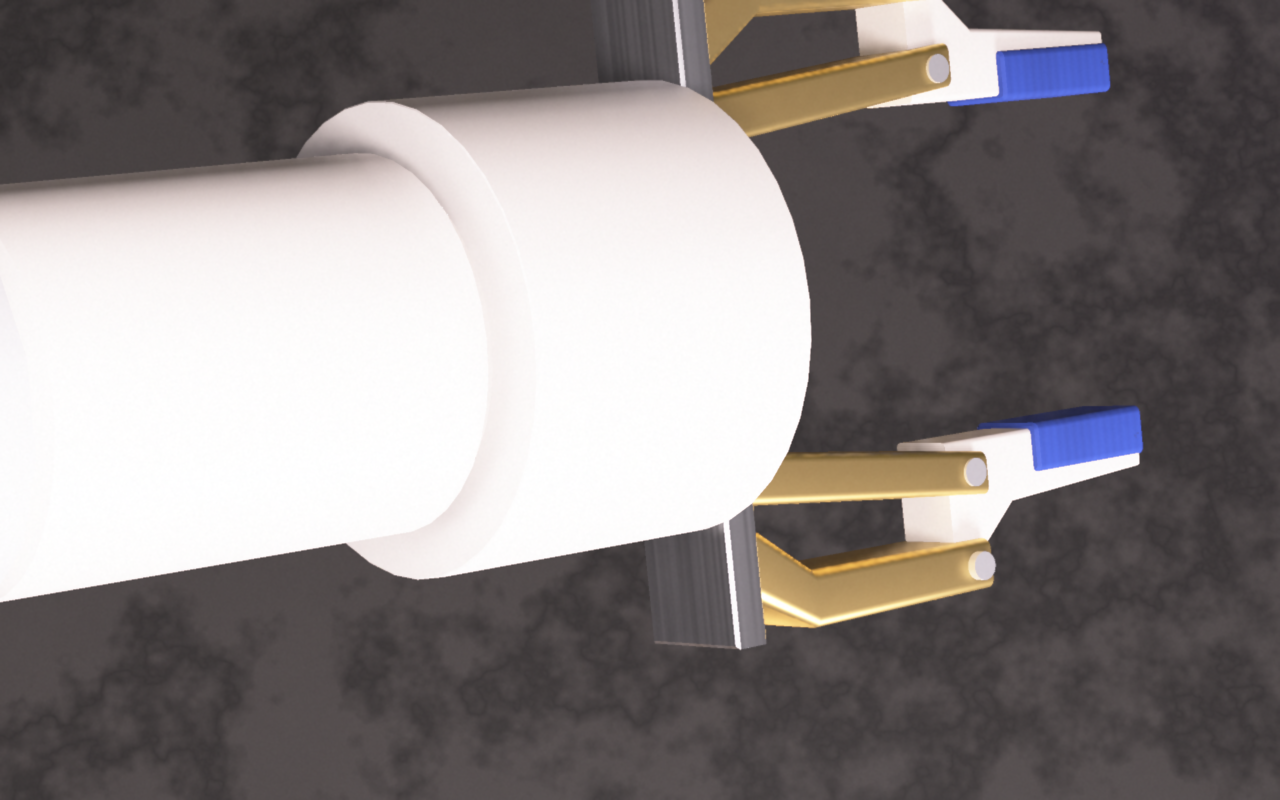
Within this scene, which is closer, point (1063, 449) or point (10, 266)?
point (10, 266)

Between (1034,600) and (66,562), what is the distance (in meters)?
1.18

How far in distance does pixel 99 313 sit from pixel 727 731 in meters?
1.16

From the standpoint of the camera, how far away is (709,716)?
5.189 feet

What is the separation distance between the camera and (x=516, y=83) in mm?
1658

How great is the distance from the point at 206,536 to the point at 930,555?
0.14 meters

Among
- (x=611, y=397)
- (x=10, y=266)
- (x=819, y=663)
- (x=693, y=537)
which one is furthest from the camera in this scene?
(x=819, y=663)

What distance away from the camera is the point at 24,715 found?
1584 millimetres

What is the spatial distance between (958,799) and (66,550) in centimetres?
116.1

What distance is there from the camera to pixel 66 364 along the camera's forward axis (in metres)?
0.43

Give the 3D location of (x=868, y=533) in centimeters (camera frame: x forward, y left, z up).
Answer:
(160.2, -10.5, -6.1)

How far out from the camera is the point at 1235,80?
1656mm

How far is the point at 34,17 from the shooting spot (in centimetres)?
166.8

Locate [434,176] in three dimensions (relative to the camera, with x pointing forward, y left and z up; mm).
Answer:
(482, 28, 31)

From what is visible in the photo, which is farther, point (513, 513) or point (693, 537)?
point (693, 537)

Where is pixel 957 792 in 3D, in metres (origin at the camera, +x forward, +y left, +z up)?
(1.572, -0.143, -0.177)

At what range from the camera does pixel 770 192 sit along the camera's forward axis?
49.9 cm

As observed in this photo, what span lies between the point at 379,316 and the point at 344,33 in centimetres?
121.9

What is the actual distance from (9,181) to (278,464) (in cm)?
122.3

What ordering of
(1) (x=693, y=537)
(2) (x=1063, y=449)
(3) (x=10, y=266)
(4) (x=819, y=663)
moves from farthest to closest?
(4) (x=819, y=663), (2) (x=1063, y=449), (1) (x=693, y=537), (3) (x=10, y=266)

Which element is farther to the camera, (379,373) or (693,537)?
(693,537)

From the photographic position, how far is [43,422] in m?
0.43

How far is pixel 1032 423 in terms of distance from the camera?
0.56 metres
